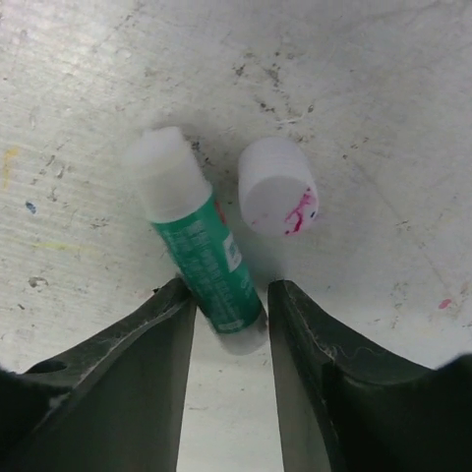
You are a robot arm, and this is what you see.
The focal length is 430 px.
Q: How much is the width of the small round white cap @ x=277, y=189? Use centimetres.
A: About 1.9cm
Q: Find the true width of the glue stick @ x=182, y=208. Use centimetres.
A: About 1.8cm
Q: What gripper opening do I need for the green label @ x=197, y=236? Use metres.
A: About 0.018m
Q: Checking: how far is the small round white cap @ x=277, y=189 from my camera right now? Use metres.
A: About 0.105m
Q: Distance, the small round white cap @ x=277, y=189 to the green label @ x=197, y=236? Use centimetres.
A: About 2.6cm
